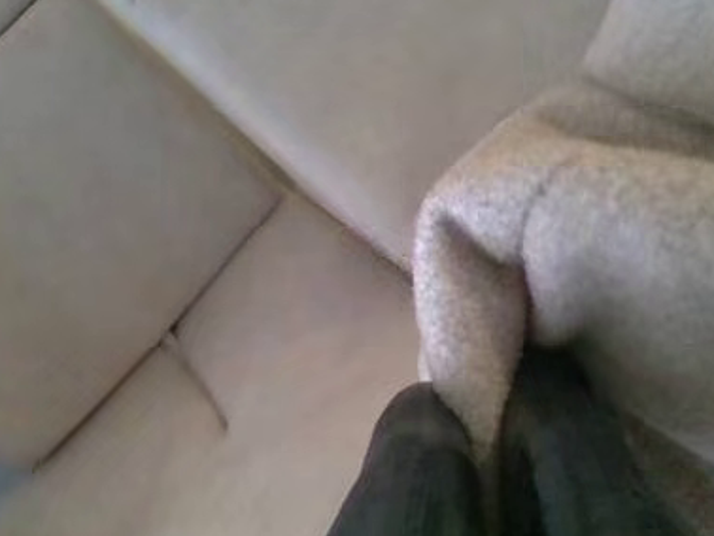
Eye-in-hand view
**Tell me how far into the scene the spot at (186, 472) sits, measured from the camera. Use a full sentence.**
The estimated depth of the spot at (186, 472) from the camera is 86.2 centimeters.

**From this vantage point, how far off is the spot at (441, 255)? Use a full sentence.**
The spot at (441, 255) sits 8.1 centimeters from the camera.

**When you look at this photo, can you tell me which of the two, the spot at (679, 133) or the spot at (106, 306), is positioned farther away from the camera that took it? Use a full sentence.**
Of the spot at (679, 133) and the spot at (106, 306), the more distant from the viewpoint is the spot at (106, 306).

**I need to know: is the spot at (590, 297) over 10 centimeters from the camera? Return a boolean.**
False

